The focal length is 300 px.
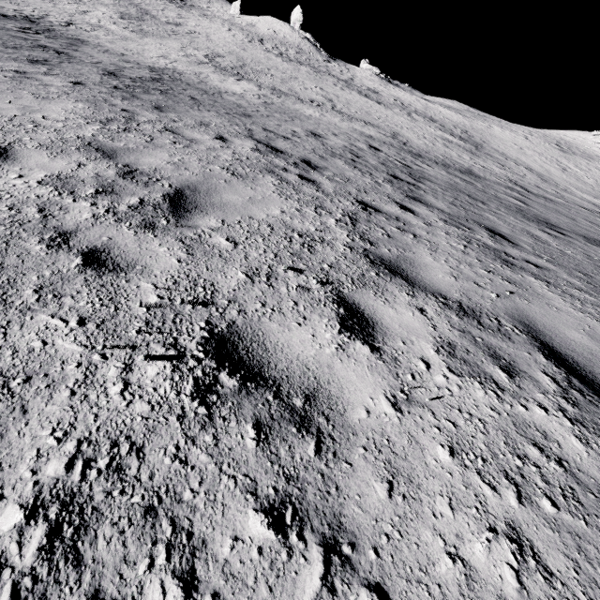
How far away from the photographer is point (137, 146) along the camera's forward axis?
4.51 meters

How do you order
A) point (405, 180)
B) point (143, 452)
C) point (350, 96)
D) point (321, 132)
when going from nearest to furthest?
1. point (143, 452)
2. point (405, 180)
3. point (321, 132)
4. point (350, 96)

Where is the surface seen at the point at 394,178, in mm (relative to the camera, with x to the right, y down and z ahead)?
(2571, -3313, 8188)

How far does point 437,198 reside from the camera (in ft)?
24.7

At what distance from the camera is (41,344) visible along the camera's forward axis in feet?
5.26

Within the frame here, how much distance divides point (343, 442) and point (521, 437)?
1.19 m

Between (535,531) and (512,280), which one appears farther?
(512,280)

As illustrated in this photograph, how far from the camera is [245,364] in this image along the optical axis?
182 centimetres

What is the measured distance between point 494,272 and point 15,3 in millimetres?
34603

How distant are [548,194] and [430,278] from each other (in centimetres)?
1882

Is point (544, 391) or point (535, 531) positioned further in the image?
point (544, 391)

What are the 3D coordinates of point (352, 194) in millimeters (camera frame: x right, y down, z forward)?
(948, -1923, 5469)

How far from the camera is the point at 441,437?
1730 mm

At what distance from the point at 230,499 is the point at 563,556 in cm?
154

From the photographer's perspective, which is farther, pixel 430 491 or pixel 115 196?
pixel 115 196

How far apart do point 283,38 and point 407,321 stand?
194ft

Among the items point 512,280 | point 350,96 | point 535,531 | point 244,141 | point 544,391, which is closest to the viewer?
point 535,531

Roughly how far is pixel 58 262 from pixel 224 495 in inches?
77.9

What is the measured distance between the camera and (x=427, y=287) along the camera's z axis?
3152mm

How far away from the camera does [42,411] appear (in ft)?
4.42

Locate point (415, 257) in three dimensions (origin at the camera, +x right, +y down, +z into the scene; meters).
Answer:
(1.44, -0.53, 3.72)

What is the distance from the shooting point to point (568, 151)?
37.7 meters

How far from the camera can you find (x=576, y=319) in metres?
3.39
